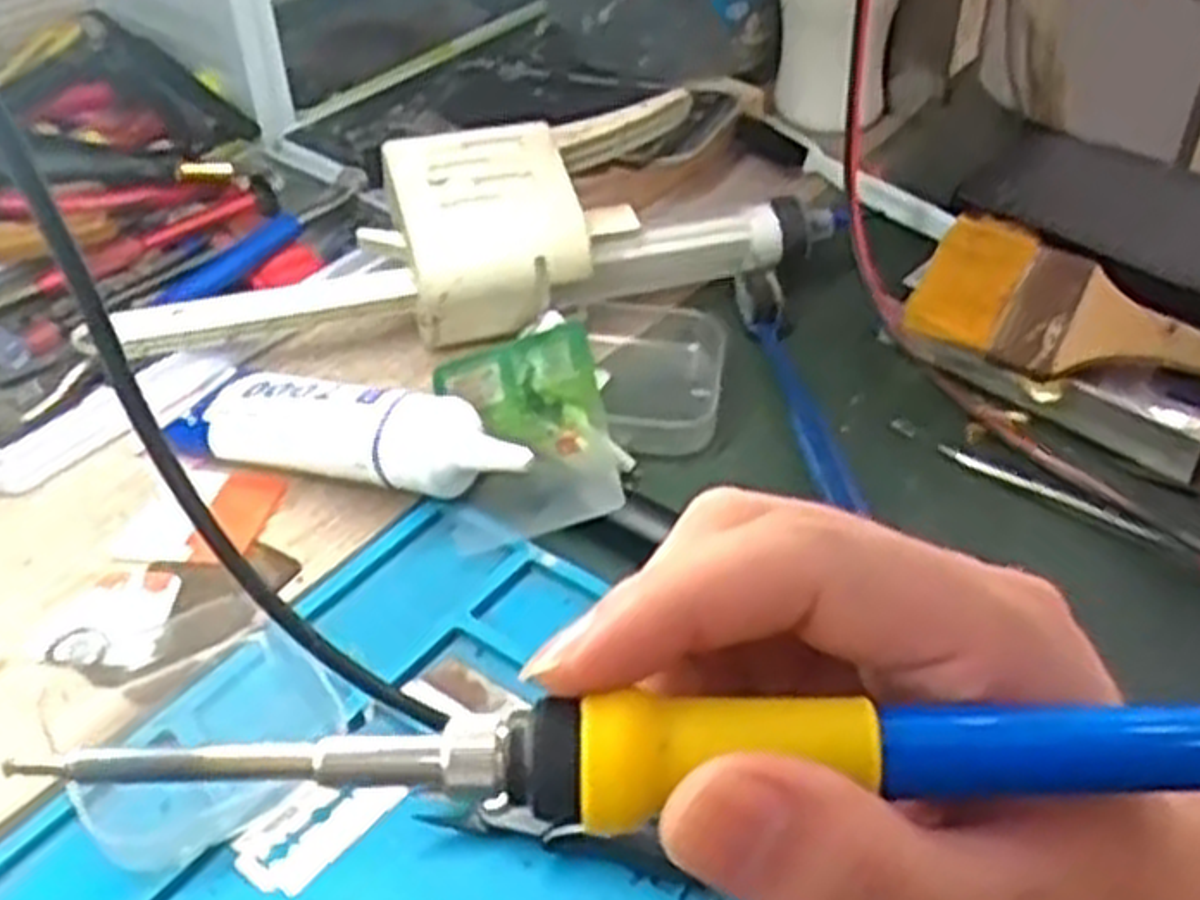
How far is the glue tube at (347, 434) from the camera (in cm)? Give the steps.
Endpoints: (193, 406), (530, 463)
Real size: about 10.5 cm
Size in the image = sqrt((530 - 193)^2 + (463 - 406)^2) = 342 px
Focal length: about 1300 px
Distance = focal length * real size / size in the image = 1300 * 10.5 / 342 = 39.9 cm
